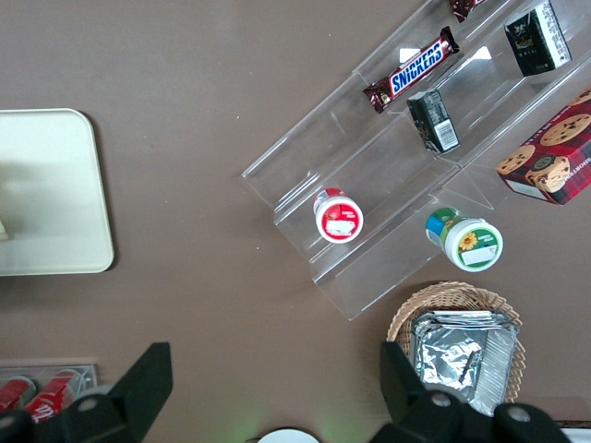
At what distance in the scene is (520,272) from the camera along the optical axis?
2.072 feet

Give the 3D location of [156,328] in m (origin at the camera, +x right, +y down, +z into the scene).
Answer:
(-0.251, 0.190, 0.638)

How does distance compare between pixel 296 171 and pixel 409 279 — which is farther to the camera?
pixel 409 279

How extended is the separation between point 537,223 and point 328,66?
0.426 metres

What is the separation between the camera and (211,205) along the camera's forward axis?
584 millimetres

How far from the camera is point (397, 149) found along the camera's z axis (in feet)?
1.878

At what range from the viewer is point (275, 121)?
55.2 cm

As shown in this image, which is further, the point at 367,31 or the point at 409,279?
the point at 409,279

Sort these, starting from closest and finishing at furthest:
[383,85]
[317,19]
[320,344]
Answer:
1. [383,85]
2. [317,19]
3. [320,344]

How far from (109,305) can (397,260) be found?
0.483 m

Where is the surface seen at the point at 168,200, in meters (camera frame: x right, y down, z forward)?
(-0.210, -0.029, 0.580)

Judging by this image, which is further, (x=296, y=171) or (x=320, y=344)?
(x=320, y=344)

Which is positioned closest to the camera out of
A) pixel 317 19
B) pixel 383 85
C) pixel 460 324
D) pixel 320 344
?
pixel 383 85

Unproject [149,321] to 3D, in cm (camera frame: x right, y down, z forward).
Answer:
(-26.2, 17.8, 63.5)

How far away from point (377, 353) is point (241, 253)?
1.013ft

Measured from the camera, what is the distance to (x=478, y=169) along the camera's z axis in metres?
0.561

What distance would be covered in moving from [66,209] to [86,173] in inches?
2.78

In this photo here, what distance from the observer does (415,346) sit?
0.612 meters

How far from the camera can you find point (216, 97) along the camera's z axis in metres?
0.540

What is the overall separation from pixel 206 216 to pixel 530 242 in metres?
0.538

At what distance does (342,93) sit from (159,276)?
1.364 ft

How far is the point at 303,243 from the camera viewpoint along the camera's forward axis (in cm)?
57.9

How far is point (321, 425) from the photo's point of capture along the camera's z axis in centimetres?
70.1
